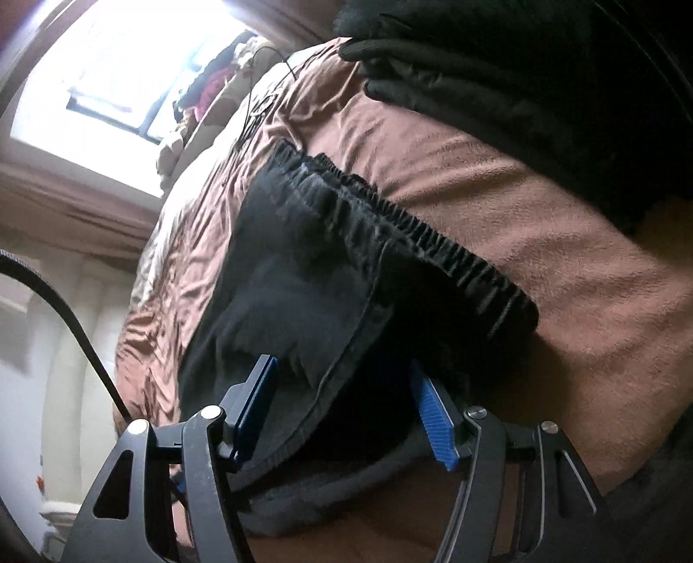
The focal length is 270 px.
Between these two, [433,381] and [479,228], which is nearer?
[433,381]

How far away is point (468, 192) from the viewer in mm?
141

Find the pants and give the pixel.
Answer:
(312, 277)

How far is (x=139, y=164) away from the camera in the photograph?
1333mm

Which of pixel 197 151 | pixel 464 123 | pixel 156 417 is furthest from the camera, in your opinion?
pixel 197 151

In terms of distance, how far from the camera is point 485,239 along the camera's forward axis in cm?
12.9

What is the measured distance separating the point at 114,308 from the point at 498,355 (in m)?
1.95

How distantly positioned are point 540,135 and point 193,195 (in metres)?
1.06

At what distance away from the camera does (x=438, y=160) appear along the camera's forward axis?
0.523 ft

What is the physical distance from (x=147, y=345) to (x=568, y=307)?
107.1cm

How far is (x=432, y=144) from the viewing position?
16.6 cm

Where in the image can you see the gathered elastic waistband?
[416, 243]

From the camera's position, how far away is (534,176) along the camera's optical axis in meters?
0.11

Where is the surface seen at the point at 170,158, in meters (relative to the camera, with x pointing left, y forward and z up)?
(0.951, 1.167, 0.743)

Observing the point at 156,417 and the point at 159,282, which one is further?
the point at 159,282

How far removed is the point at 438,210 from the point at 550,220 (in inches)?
2.73

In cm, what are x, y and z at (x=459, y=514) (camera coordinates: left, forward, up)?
(-2.7, 4.4, -5.1)

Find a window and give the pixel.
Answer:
(130, 74)

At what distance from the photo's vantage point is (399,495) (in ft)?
0.40

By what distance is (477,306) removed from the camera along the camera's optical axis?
0.10m
